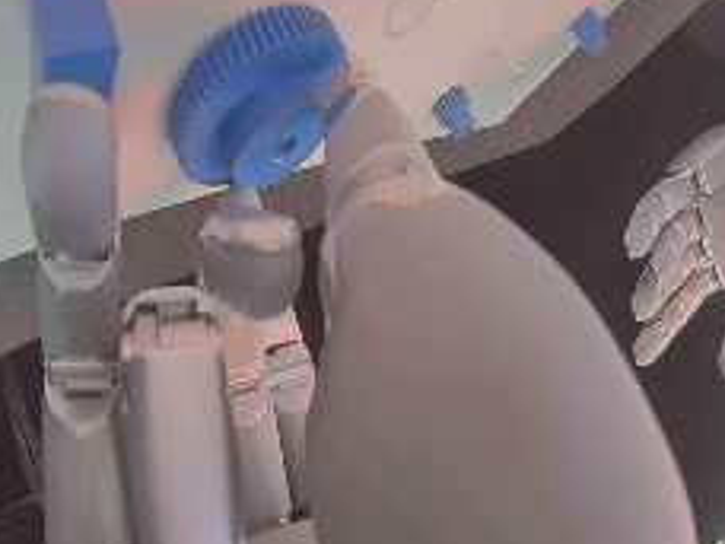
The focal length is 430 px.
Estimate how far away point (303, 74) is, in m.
0.120
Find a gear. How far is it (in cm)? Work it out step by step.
Pixel: (252, 90)
Edges: (184, 171), (332, 23)
Apparent span = sqrt((332 - 184)**2 + (171 - 23)**2) = 209 px
Actual span ~ 5.6 cm
Depth = focal length * actual span / apparent span = 430 * 5.6 / 209 = 11.5 cm
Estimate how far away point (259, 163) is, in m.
0.128
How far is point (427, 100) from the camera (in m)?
0.236
